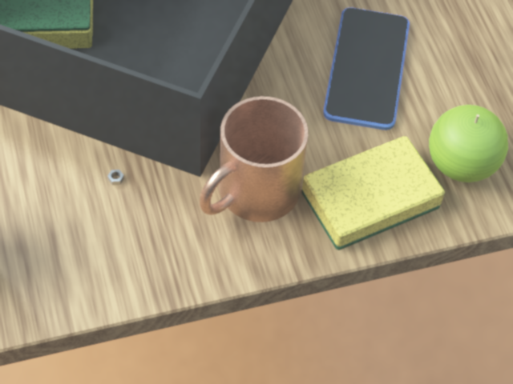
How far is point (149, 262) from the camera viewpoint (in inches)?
40.51

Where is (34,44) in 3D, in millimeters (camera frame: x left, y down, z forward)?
(194, -129, 1011)

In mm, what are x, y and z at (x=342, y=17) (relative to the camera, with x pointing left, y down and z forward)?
(-88, -180, 1186)

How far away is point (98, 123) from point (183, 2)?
0.631 feet

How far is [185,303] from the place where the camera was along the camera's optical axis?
39.70 inches

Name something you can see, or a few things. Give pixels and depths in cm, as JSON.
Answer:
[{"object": "phone", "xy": [367, 69], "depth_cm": 115.0}, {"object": "mug", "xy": [260, 143], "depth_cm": 107.8}]

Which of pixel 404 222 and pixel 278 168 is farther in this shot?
pixel 404 222

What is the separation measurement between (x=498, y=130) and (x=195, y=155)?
0.908 feet

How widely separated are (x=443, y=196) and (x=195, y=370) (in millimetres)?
1007

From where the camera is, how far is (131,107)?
3.387ft

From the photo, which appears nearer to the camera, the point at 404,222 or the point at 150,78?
the point at 150,78

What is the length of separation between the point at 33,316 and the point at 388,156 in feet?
1.154

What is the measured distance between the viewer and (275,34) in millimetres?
1180

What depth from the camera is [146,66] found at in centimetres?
114.7

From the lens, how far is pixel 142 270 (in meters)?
1.024

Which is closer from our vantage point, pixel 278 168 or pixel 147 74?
pixel 278 168

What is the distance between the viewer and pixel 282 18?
3.895 feet

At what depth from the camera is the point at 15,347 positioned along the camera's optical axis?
3.216 ft
